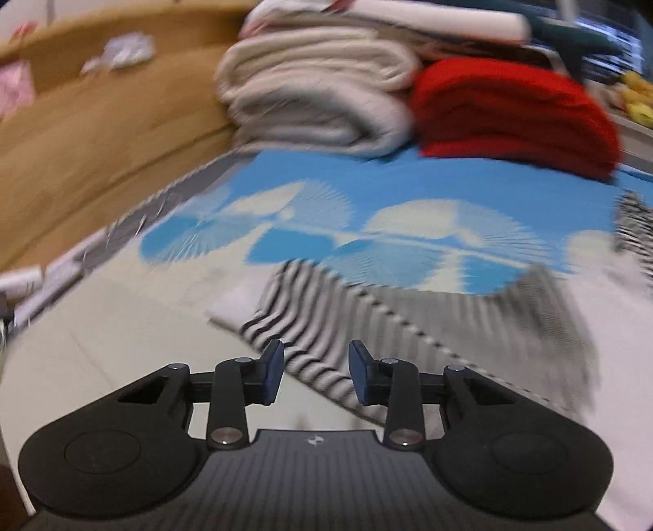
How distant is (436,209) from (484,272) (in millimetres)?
178

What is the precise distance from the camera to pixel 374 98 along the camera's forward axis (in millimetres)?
648

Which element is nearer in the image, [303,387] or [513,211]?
[303,387]

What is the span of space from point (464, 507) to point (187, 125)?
986 millimetres

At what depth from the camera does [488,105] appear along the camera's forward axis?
51.8 centimetres

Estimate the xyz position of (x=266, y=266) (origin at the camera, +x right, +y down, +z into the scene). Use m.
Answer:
(-0.072, -0.005, 0.408)

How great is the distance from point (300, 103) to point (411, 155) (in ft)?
1.048

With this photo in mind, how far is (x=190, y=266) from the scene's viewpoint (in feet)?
1.463

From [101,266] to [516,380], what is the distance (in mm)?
707

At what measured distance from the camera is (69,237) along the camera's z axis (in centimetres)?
57.4

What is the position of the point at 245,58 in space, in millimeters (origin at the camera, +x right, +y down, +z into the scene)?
(-227, -650, 738)

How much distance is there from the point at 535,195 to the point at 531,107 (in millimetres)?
207

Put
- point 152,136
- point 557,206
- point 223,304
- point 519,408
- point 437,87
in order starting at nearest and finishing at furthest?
point 519,408
point 223,304
point 557,206
point 437,87
point 152,136

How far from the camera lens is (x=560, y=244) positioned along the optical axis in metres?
0.356

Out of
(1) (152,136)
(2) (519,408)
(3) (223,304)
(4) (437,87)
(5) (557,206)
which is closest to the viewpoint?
(2) (519,408)

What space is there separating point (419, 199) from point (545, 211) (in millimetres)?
253

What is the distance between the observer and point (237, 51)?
2.380 feet

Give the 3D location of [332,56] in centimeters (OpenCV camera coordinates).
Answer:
(3.5, -56.6, 64.9)

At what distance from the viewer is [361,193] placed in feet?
1.858

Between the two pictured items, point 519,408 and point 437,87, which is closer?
point 519,408

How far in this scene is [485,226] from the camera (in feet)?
1.376

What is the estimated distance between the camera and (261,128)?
82.0 centimetres
